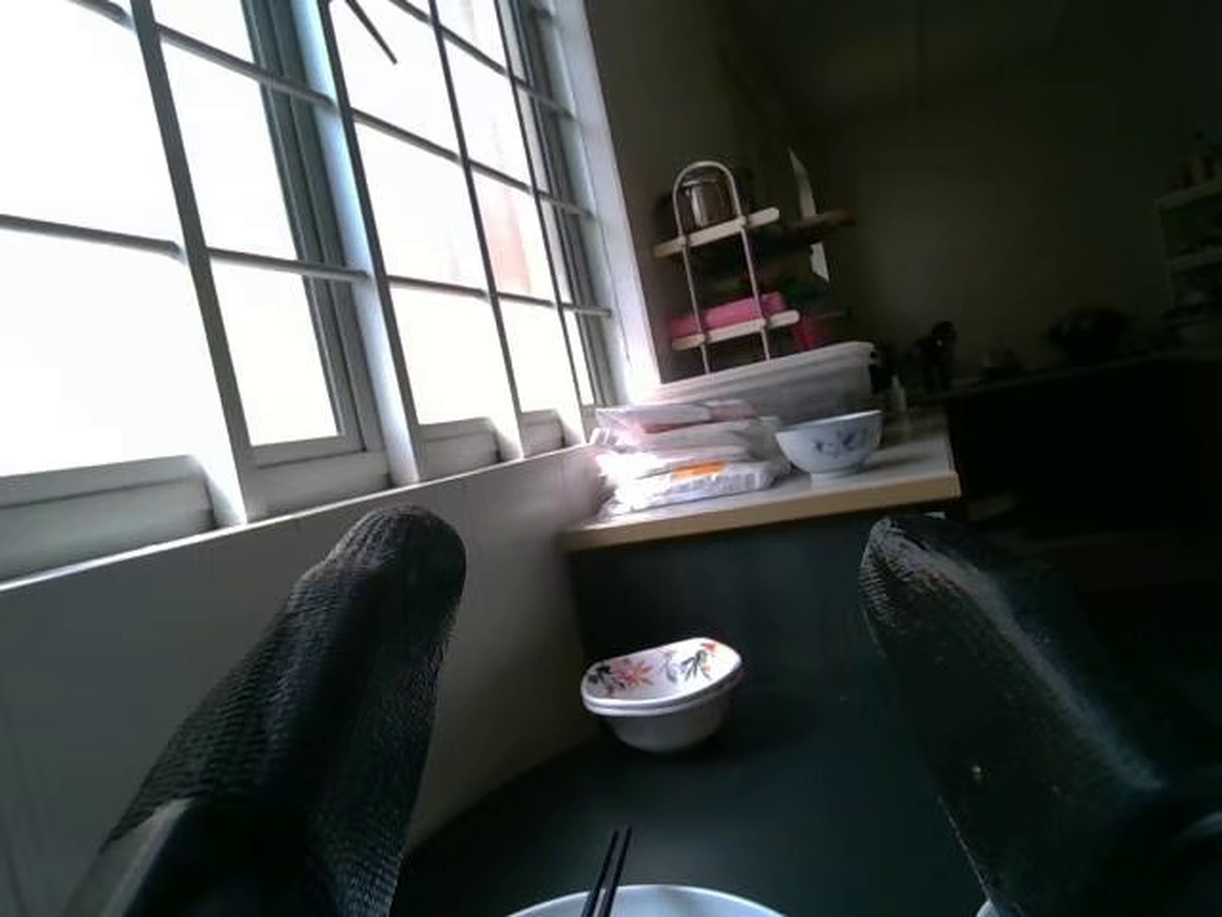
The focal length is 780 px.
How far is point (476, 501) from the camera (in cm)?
71.1
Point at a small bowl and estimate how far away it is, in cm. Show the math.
Location: (829, 447)
Opposite edges: (785, 455), (879, 438)
Span in pixels = sqrt((879 - 785)**2 + (455 - 438)**2) = 96 px
Physical span ~ 9.7 cm
Distance = focal length * physical span / span in pixels = 780 * 9.7 / 96 = 78.8 cm
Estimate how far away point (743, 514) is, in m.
0.770
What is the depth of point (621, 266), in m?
1.236
